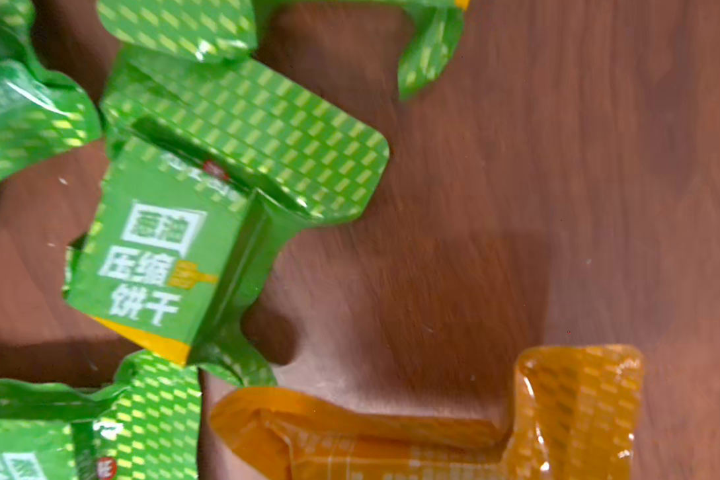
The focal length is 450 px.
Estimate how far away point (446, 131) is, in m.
0.108
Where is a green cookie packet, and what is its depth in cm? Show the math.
Pixel: (239, 162)
Opposite edges: (133, 340), (273, 72)
Size in pixels = √((273 - 133)² + (340 - 72)²) = 302 px
Physical size ≈ 6.3 cm
Depth = focal length × physical size / size in pixels = 450 × 6.3 / 302 = 9.4 cm
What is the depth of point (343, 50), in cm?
10.4
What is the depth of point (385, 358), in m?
0.125
